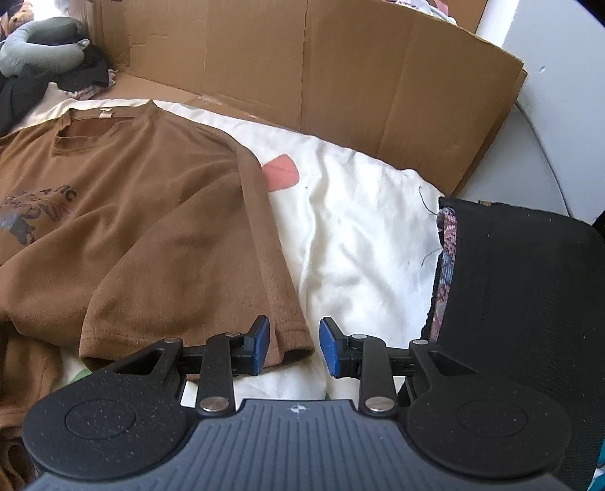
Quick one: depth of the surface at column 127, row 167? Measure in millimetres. 272 mm.
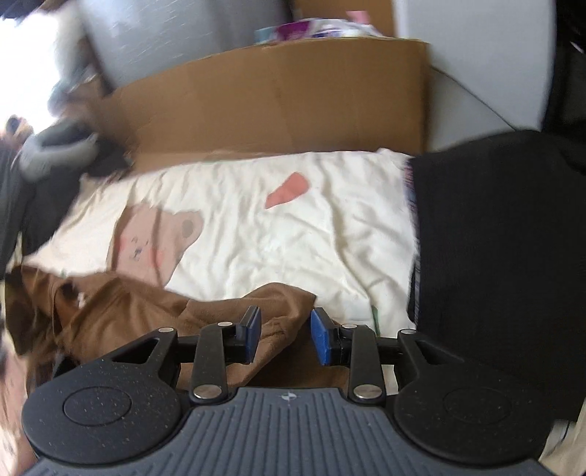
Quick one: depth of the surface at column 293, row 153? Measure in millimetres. 495 mm.
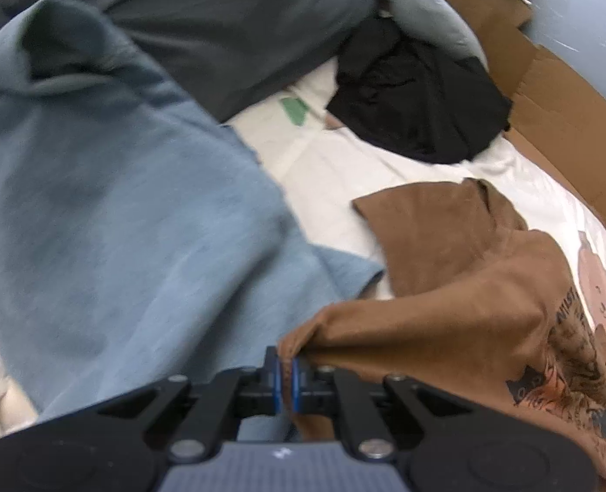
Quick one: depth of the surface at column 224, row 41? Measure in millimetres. 296 mm.
